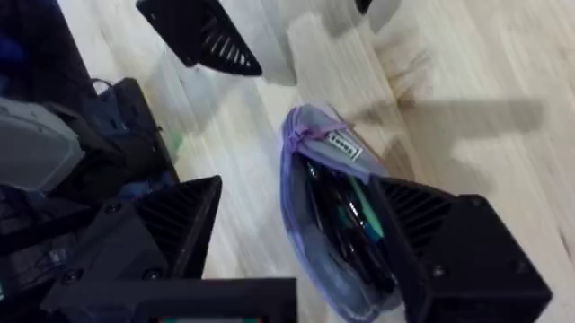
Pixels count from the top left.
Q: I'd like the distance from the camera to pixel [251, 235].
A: Approximately 415mm.
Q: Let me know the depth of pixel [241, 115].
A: Approximately 399mm.
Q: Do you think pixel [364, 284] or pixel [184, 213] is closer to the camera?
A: Pixel [184, 213].
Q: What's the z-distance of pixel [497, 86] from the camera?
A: Approximately 314mm.
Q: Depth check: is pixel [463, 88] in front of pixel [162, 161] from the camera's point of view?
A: Yes.
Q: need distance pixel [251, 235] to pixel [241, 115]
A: Approximately 151mm.
